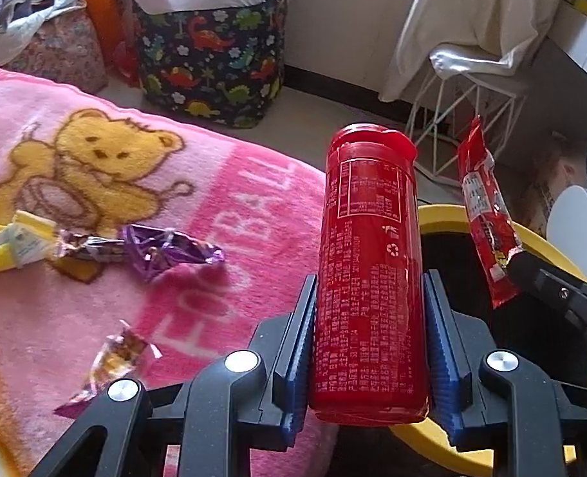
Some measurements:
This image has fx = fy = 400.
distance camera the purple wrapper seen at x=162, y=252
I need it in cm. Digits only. 29.4
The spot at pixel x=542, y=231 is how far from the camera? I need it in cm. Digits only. 98.4
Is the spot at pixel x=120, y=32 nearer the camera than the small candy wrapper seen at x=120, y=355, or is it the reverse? small candy wrapper seen at x=120, y=355
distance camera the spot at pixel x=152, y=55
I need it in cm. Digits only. 112.9
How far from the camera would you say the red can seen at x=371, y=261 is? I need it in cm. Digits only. 10.1
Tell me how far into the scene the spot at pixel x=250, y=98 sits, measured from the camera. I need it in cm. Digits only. 124.9
